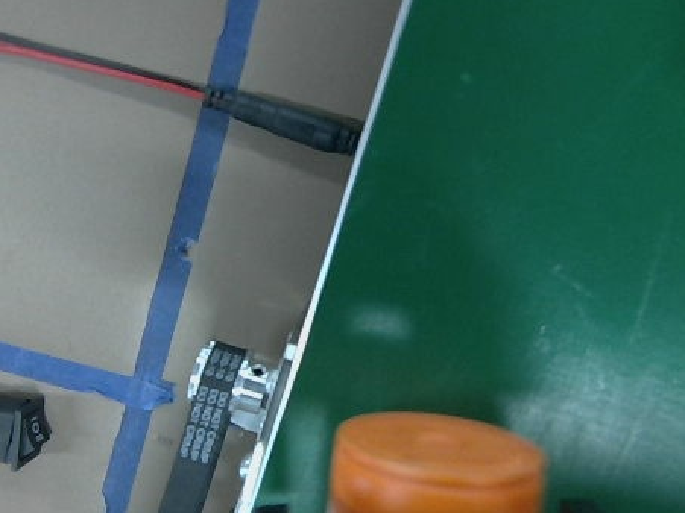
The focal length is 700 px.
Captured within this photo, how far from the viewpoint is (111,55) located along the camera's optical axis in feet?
0.777

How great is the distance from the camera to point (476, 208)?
16.7 cm

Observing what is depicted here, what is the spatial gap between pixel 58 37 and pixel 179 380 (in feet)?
0.397

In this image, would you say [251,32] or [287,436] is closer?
[287,436]

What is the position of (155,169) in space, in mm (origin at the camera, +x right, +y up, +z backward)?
(-63, 29, -241)

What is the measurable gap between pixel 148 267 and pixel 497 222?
12.9 centimetres

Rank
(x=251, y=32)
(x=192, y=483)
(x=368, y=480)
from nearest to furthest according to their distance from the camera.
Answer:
(x=368, y=480) < (x=192, y=483) < (x=251, y=32)

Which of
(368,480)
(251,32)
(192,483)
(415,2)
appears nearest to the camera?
(368,480)

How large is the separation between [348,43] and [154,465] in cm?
16.2

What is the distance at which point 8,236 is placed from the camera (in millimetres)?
244

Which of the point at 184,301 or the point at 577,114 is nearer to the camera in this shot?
the point at 577,114

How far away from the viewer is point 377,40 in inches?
9.27

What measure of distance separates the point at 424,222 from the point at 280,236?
0.085 metres

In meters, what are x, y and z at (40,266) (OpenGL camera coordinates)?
(-0.103, -0.003, -0.244)

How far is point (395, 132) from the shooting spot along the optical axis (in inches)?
6.53

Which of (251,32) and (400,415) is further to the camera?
(251,32)

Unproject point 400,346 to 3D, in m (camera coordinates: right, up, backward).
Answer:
(0.014, -0.022, -0.171)

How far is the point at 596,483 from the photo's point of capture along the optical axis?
171 mm

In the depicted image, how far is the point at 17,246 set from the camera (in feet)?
0.800

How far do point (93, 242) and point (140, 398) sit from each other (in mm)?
57

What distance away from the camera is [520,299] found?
169 mm

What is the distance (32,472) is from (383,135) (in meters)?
0.182

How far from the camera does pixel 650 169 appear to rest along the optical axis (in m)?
0.165
